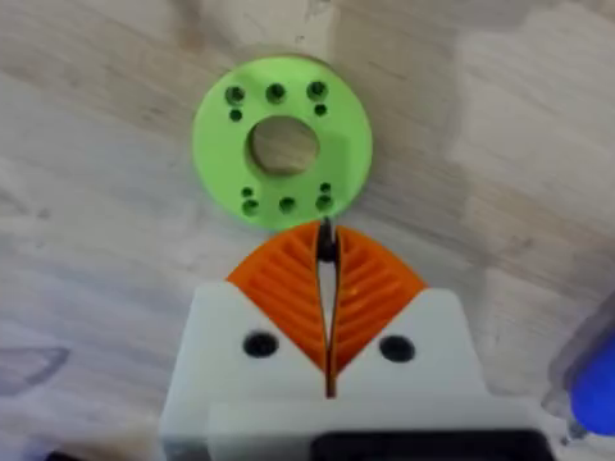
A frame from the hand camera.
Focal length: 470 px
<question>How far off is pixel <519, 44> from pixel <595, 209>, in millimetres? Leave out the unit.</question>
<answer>109</answer>
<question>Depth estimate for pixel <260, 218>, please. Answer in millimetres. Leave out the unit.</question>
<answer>252</answer>
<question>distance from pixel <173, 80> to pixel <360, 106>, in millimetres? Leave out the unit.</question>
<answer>95</answer>
